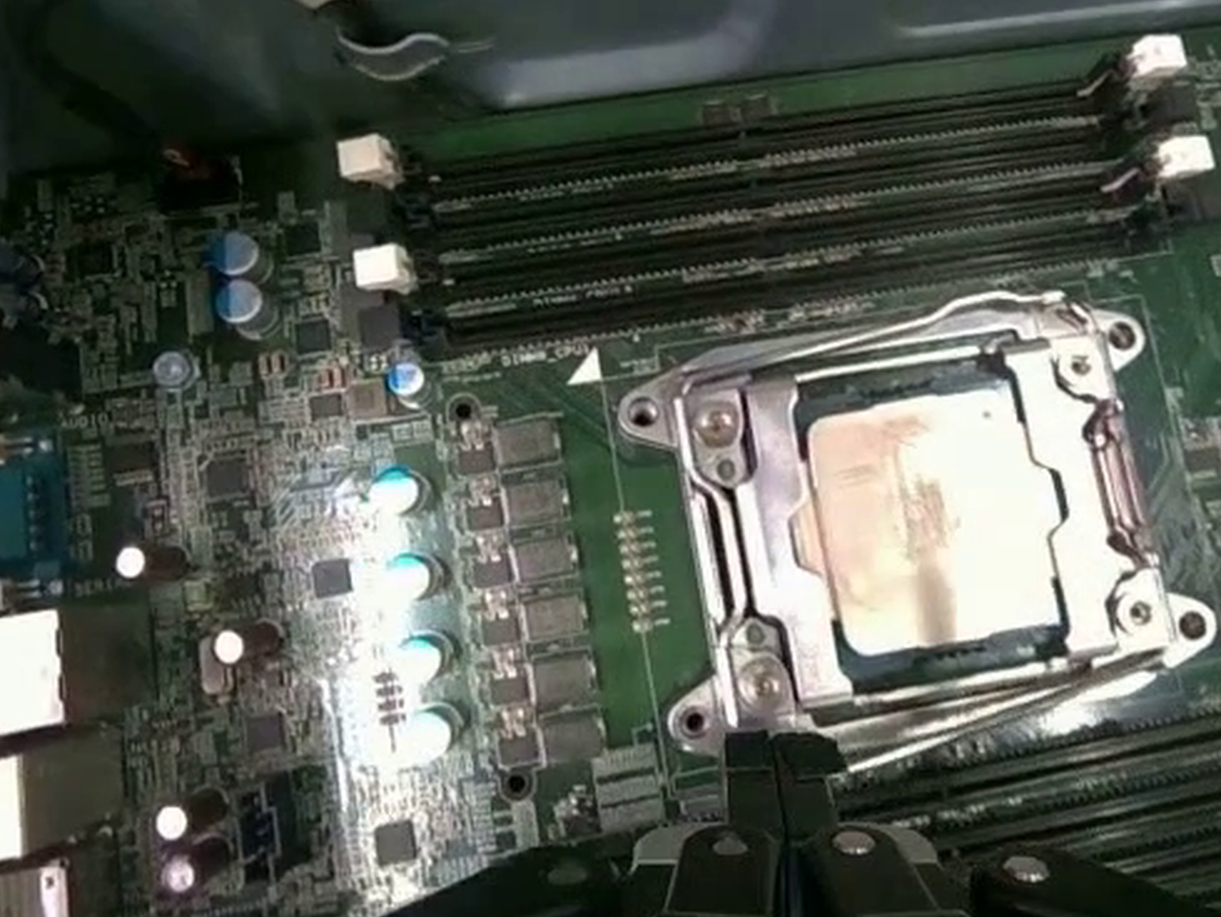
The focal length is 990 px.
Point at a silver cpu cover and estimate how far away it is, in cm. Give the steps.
Location: (748, 519)
Opposite edges: (697, 579), (1136, 486)
Apparent span = sqrt((1136 - 697)^2 + (579 - 486)^2) = 449 px
Physical span: about 8.3 cm
Distance from the camera = focal length * physical span / apparent span = 990 * 8.3 / 449 = 18.3 cm
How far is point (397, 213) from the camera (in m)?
0.172
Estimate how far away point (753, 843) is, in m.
0.112
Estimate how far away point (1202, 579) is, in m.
0.186
